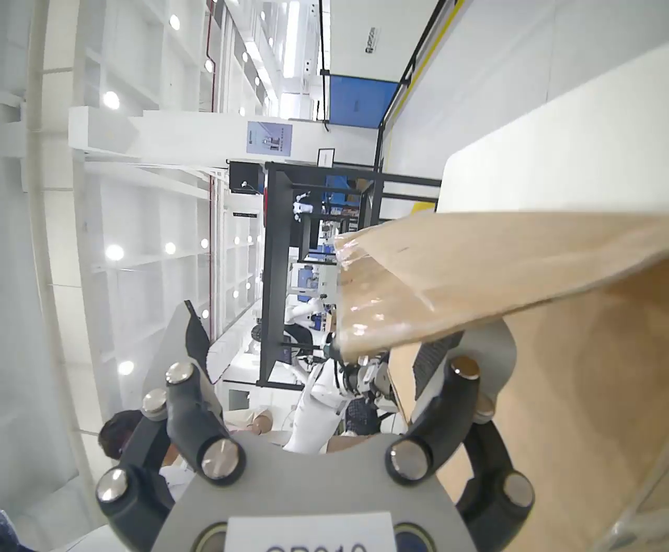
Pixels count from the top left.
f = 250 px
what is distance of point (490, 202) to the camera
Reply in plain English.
The camera is 16.9 inches from point (490, 202).

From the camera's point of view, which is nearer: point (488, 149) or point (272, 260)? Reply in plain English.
Point (488, 149) is in front.

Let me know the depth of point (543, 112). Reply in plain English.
It's 12.4 inches away.

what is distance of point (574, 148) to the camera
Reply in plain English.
Close to 10.6 inches.

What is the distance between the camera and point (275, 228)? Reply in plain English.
Looks like 33.7 inches.

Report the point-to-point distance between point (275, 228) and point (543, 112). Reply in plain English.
Just about 28.5 inches.

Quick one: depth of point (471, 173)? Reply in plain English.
19.6 inches from the camera.

